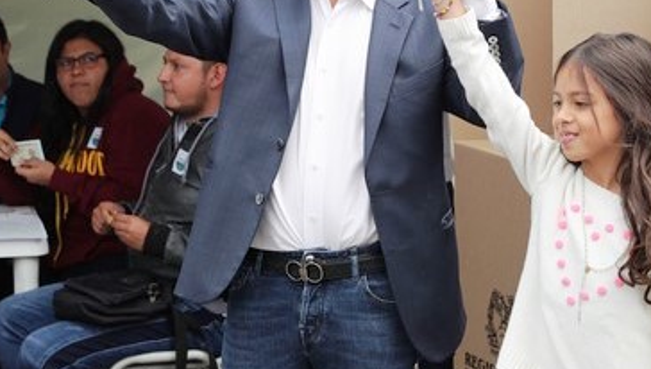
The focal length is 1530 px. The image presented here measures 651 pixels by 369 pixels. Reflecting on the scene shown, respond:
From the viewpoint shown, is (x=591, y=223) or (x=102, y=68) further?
(x=102, y=68)

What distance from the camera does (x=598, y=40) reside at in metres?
2.79

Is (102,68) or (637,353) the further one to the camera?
(102,68)

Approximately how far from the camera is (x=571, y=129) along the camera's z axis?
2.75 m

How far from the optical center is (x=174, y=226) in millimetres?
4176

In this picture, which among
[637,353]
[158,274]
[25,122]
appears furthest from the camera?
[25,122]

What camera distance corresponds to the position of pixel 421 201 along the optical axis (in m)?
2.80

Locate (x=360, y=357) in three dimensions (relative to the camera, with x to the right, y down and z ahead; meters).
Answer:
(0.06, 0.31, 2.78)

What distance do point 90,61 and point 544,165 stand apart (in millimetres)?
2283

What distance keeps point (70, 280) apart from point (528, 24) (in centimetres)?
150

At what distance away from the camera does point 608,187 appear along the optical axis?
9.13 feet

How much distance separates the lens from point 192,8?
277 cm

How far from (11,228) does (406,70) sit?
7.12ft

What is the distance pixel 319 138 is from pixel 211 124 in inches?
55.4

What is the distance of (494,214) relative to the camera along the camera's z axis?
376 centimetres

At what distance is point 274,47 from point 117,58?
2169mm

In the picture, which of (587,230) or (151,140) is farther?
(151,140)

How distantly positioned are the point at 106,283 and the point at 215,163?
4.92 ft

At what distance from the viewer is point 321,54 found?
2.78 meters

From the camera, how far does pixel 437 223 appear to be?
283cm

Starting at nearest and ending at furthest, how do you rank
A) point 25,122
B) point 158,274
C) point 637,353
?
point 637,353 → point 158,274 → point 25,122

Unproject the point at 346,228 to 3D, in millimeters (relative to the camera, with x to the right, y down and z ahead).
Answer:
(37, 79, 2762)

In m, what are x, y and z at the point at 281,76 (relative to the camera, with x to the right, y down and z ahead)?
(-0.08, -0.20, 2.77)
